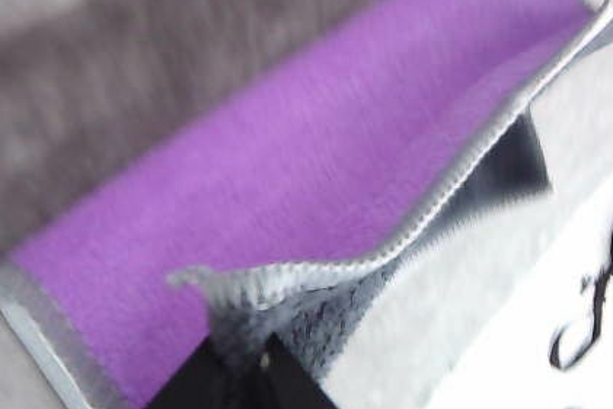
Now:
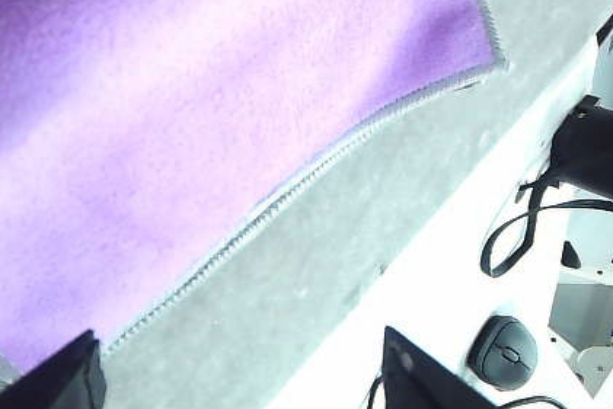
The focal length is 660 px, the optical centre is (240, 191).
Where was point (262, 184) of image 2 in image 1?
hidden
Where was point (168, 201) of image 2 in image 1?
hidden
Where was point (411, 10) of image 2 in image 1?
hidden
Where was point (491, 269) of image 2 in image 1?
[561, 362]
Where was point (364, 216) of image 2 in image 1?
[432, 319]
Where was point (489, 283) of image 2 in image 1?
[560, 377]
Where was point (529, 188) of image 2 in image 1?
[592, 282]
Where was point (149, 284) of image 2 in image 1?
hidden
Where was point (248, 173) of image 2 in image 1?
hidden
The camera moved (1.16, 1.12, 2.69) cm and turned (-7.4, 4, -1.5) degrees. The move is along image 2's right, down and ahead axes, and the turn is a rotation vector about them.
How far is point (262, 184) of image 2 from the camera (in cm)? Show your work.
In image 1: hidden, so can't triangulate
Depth by eye ≈ 23.0 cm
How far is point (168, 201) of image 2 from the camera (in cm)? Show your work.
In image 1: hidden, so can't triangulate
Depth by eye ≈ 19.5 cm
